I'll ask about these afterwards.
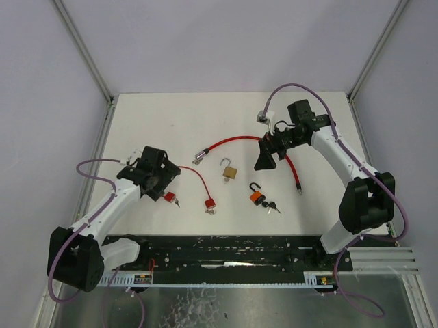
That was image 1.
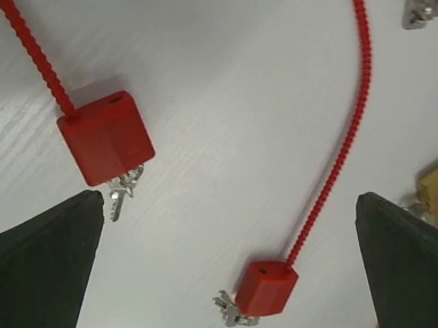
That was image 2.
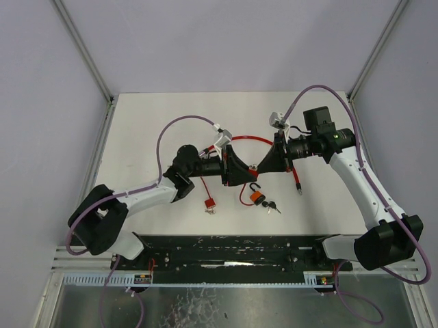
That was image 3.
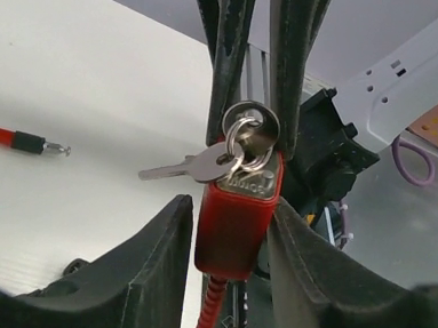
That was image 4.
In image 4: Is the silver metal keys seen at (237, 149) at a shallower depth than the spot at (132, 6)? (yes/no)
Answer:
yes
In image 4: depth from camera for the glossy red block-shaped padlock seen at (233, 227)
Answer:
roughly 12.5 centimetres
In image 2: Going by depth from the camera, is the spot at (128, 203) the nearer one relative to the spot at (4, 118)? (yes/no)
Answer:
no
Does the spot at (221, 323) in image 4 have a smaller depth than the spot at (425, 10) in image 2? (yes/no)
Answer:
no
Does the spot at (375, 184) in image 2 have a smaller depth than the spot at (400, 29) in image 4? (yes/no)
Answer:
yes
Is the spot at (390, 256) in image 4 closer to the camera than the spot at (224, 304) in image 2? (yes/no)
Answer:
no
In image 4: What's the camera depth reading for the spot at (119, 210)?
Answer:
roughly 41.7 centimetres
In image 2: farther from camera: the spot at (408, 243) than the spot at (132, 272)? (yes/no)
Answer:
no
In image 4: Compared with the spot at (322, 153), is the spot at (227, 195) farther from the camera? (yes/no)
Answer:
no
